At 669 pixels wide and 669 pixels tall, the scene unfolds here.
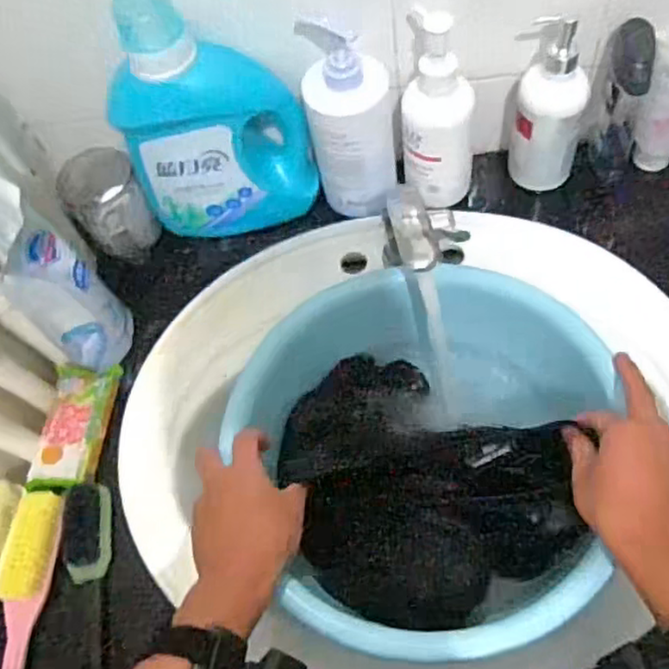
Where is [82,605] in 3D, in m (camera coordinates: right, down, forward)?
(-0.215, 0.231, 0.601)

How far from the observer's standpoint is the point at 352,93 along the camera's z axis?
0.612 meters

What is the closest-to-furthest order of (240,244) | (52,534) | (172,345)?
(52,534)
(172,345)
(240,244)

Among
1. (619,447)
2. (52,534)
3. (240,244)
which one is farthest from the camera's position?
(240,244)

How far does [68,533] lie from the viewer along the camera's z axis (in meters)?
0.618

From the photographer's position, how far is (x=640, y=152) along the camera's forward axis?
2.319 ft

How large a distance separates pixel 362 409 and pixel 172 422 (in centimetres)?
18.0

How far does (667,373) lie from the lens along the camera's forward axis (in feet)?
2.004

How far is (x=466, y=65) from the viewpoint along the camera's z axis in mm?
643

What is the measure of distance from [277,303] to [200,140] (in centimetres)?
17.8

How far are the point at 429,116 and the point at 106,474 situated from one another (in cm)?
45.2

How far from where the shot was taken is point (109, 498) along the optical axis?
63.1 centimetres

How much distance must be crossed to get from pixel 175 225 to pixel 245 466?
31.1 centimetres

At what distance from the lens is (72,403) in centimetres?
65.7

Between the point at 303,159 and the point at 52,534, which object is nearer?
the point at 52,534

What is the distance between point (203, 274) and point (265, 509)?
0.324 m

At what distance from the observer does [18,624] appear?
588 mm

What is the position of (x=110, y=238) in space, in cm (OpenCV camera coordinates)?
(-22.8, -9.9, 69.4)

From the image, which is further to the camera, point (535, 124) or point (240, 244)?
point (240, 244)

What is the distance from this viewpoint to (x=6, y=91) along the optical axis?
27.77 inches

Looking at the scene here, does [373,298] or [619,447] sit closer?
[619,447]

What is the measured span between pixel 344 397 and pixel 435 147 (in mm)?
263

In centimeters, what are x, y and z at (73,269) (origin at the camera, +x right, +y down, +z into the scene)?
(-23.4, -5.9, 61.4)
